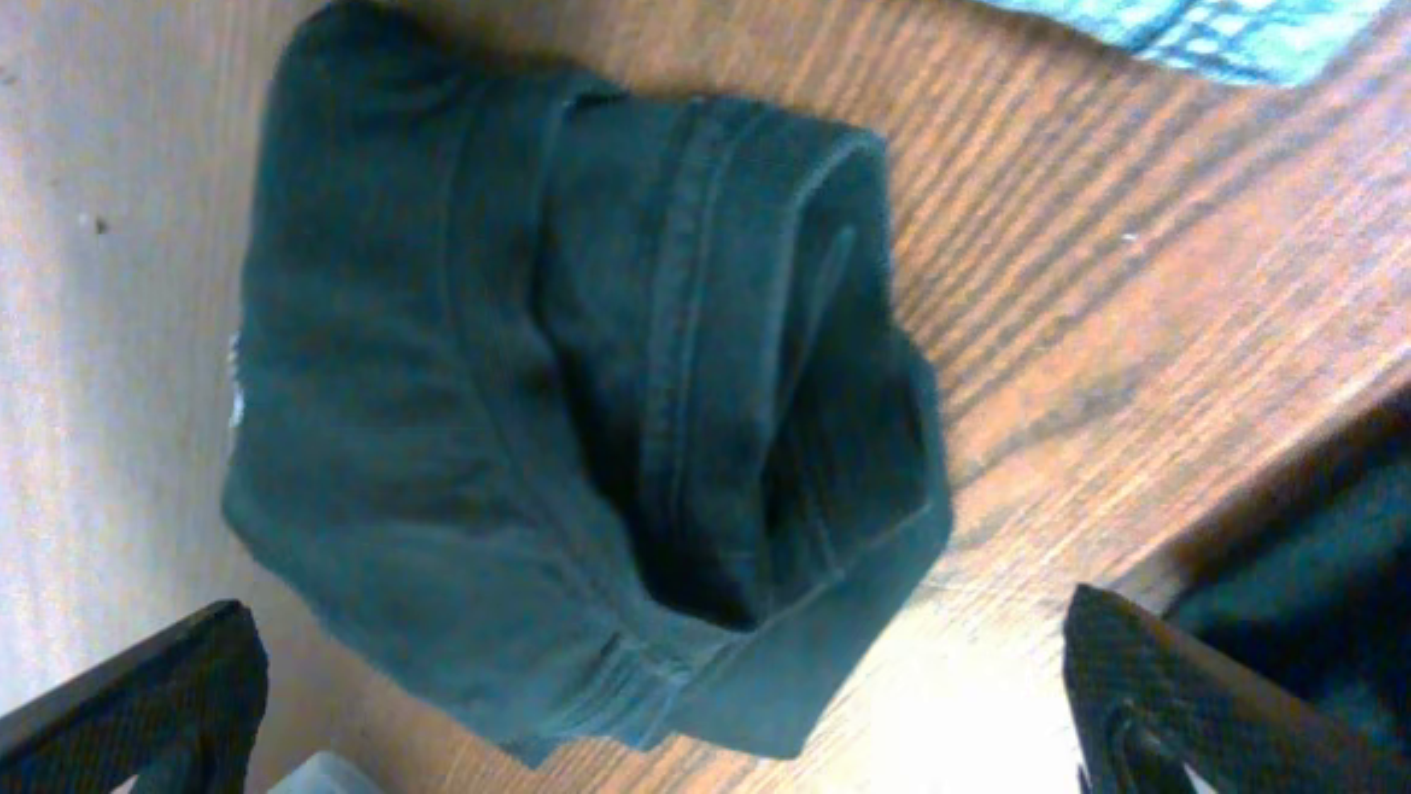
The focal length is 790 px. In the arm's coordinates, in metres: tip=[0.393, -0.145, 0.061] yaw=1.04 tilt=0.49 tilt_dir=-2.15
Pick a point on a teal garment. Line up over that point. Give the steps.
Teal garment: pixel (1236, 1)
Spot straight below the gripper: (740, 496)
Error right in the picture ~ 0.047 m
Error up in the picture ~ 0.072 m
Picture right, in the arm's axes = (cos(yaw), sin(yaw)) = (cos(1.04), sin(1.04)) = (0.506, 0.862)
Picture up, in the arm's axes = (-sin(yaw), cos(yaw)) = (-0.862, 0.506)
Move = error right * picture right + error up * picture up = 0.047 * (0.506, 0.862) + 0.072 * (-0.862, 0.506) = (-0.038, 0.077) m
Target = tip + move = (0.393, -0.145) + (-0.038, 0.077) = (0.355, -0.068) m
Distance to move = sqrt((-0.038)**2 + 0.077**2) = 0.086 m
Lined up before the move (within 0.02 m)? 0.086 >= 0.02, so no
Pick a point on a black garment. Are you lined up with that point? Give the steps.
Black garment: pixel (587, 491)
Spot straight below the gripper: (740, 496)
Error right in the picture ~ -0.027 m
Error up in the picture ~ -0.005 m
Picture right, in the arm's axes = (cos(yaw), sin(yaw)) = (cos(1.04), sin(1.04)) = (0.506, 0.862)
Picture up, in the arm's axes = (-sin(yaw), cos(yaw)) = (-0.862, 0.506)
Move = error right * picture right + error up * picture up = -0.027 * (0.506, 0.862) + (-0.005) * (-0.862, 0.506) = (-0.009, -0.026) m
Target = tip + move = (0.393, -0.145) + (-0.009, -0.026) = (0.384, -0.171) m
Distance to move = sqrt((-0.009)**2 + (-0.026)**2) = 0.028 m
Lined up (within 0.02 m)? 0.028 >= 0.02, so no
